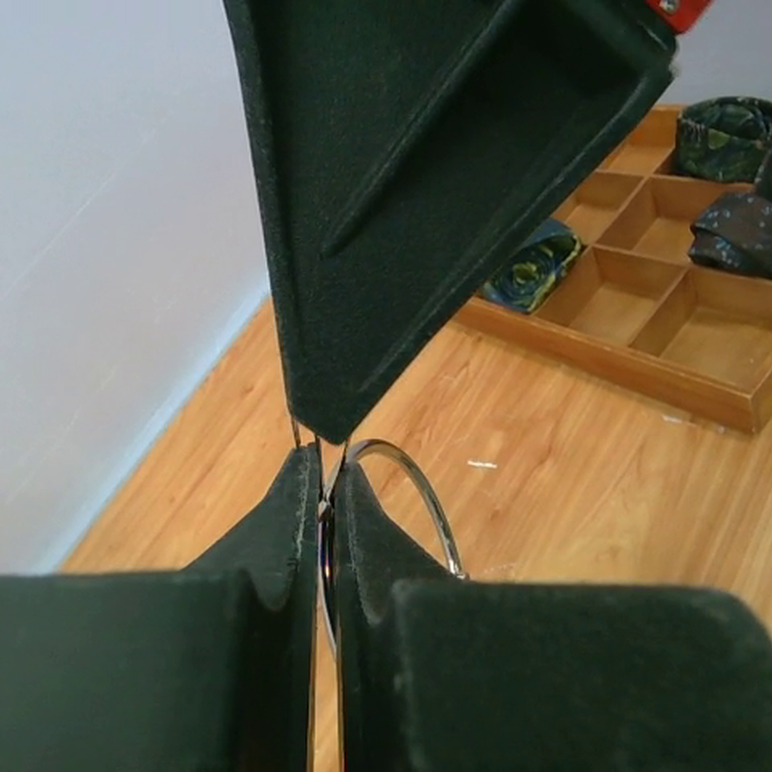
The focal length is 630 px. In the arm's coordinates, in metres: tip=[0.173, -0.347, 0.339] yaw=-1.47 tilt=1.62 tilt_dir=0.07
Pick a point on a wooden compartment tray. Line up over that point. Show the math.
Wooden compartment tray: at (716, 344)
Where the gripper would land: (621, 768)
Offset right in the picture: about 0.146 m
Offset up in the picture: about 0.261 m
Picture right, in the arm's axes = (cos(yaw), sin(yaw)) = (cos(-1.47), sin(-1.47)) = (0.101, -0.995)
Picture up, in the arm's axes = (-sin(yaw), cos(yaw)) = (0.995, 0.101)
Move = offset right * picture right + offset up * picture up = 0.146 * (0.101, -0.995) + 0.261 * (0.995, 0.101) = (0.274, -0.119) m
Target = tip + move = (0.173, -0.347) + (0.274, -0.119) = (0.447, -0.466) m
Length of the move = sqrt(0.274^2 + (-0.119)^2) = 0.299 m
Lined up before moving (within 0.02 m)? 0.299 >= 0.02, so no
